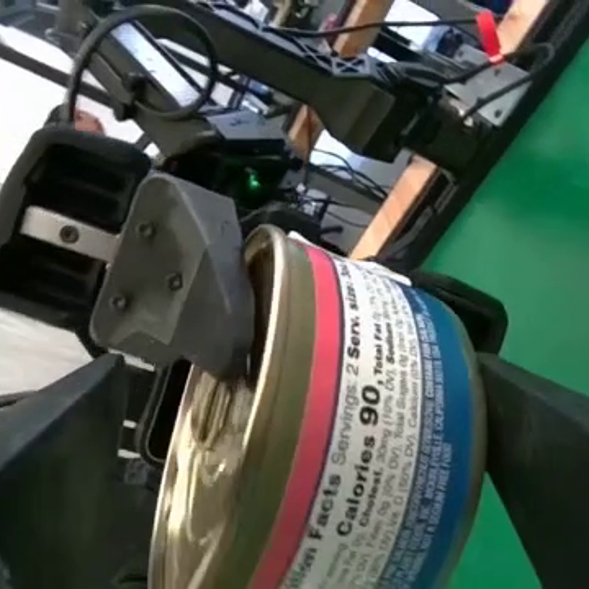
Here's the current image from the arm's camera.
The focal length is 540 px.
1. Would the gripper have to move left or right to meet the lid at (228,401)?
Left
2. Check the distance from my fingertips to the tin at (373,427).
2.5 centimeters
